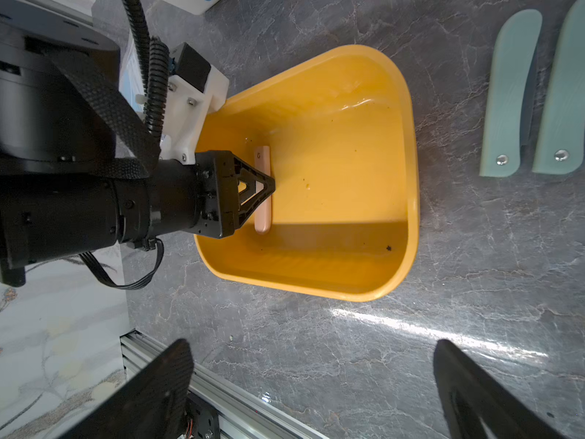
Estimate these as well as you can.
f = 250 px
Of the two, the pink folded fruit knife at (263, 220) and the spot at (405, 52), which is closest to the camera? the spot at (405, 52)
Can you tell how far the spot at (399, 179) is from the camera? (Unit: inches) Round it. around 8 inches
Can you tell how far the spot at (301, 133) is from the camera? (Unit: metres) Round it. around 0.26 metres
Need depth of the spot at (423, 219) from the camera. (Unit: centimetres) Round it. around 20 centimetres
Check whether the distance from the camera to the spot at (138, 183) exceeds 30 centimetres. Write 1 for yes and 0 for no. 0
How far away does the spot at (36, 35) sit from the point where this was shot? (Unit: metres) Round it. around 0.11 metres
